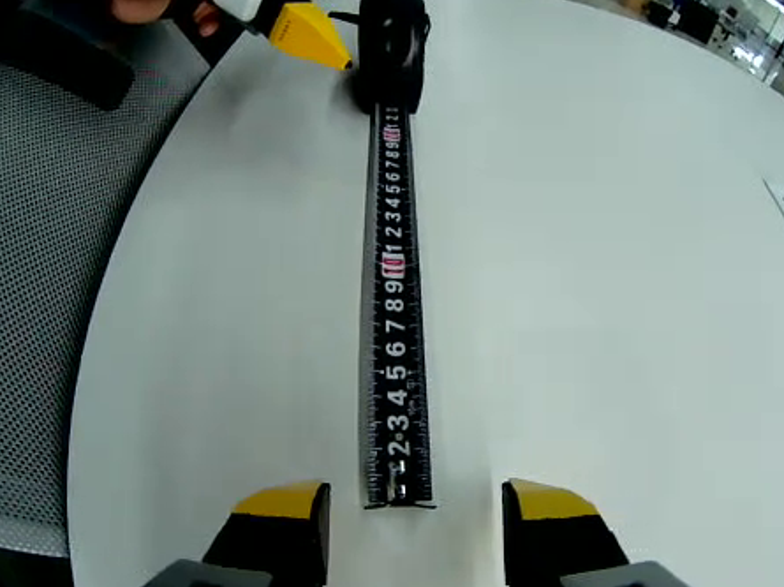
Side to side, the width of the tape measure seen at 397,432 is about 2.4 cm.
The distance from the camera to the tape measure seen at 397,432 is 13.6 cm.
